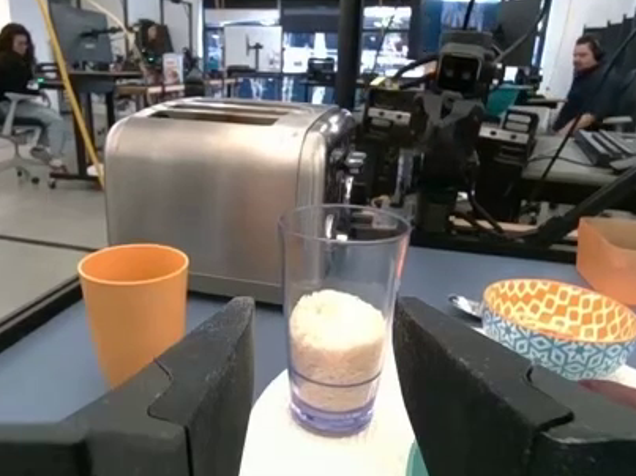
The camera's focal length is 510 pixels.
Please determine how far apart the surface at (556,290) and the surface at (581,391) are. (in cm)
46.6cm
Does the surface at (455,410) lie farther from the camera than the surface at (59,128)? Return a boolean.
False
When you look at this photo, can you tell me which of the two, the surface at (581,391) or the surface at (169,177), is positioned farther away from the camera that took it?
The surface at (169,177)
